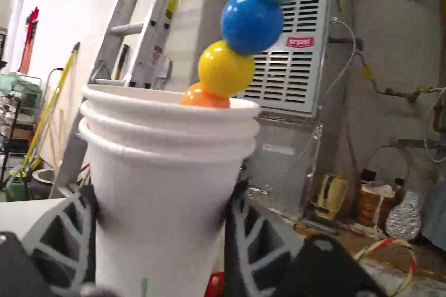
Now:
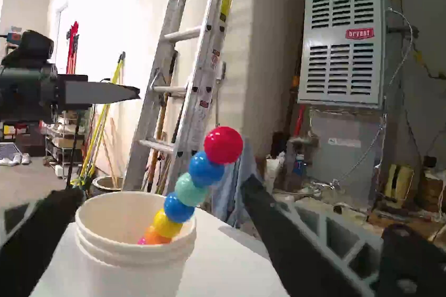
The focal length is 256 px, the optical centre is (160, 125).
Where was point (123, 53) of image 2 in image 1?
[78, 43]
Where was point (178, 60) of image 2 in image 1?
[129, 55]
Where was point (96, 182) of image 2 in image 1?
[36, 175]
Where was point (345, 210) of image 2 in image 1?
[276, 215]
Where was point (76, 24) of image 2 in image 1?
[36, 9]
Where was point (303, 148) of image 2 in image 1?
hidden
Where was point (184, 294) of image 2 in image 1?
hidden
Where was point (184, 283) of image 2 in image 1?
hidden
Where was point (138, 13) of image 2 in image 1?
[96, 4]
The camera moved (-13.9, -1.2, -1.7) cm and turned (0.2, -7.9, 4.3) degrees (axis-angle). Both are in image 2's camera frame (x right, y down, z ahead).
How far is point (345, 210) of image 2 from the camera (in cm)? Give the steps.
Same point in image 1: (276, 215)
Lens distortion: too large to triangulate
Estimated depth: about 104.8 cm
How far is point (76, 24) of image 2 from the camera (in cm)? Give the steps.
Same point in image 1: (36, 9)
Lens distortion: too large to triangulate
Estimated depth: about 354.9 cm
